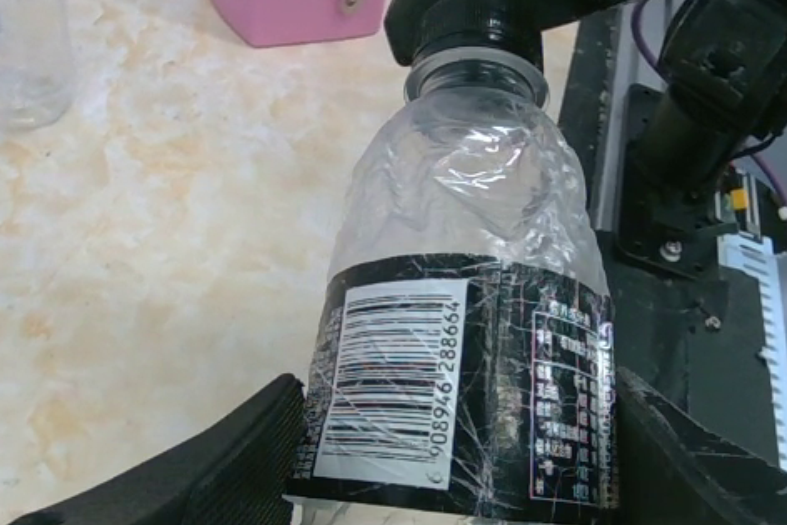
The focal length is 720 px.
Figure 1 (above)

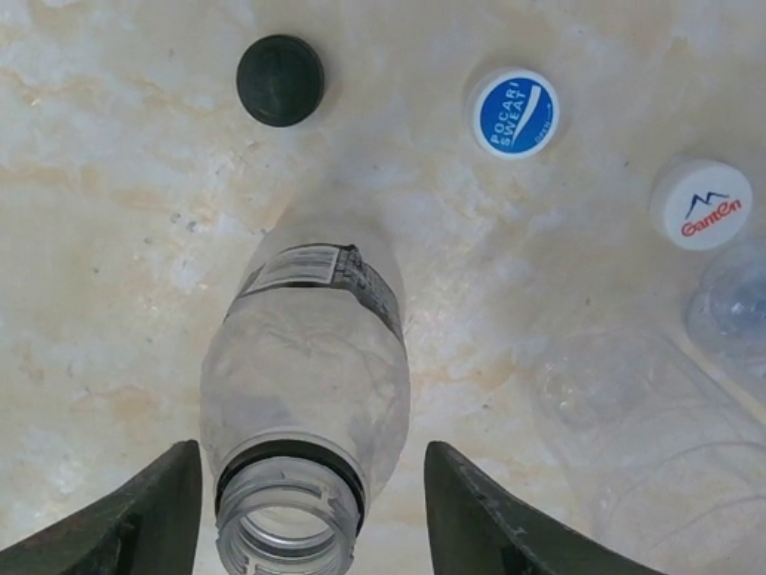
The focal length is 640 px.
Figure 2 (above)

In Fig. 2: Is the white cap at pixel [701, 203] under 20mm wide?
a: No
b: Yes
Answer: a
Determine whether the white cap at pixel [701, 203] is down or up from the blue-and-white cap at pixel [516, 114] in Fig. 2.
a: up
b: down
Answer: b
